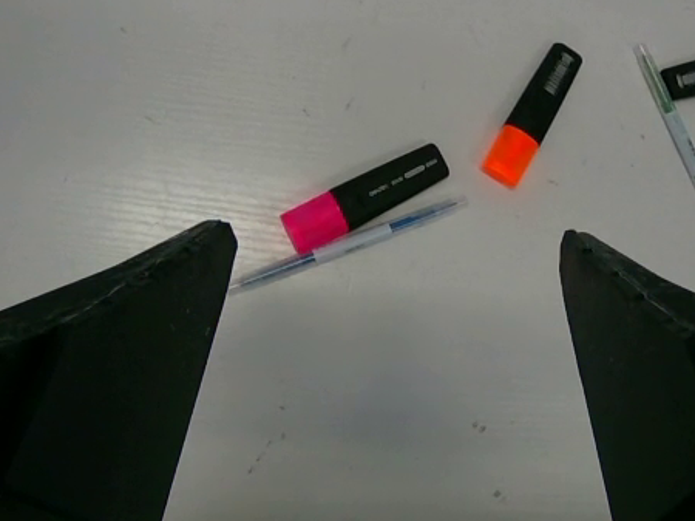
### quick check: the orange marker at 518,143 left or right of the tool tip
right

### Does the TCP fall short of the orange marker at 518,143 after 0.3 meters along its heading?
nope

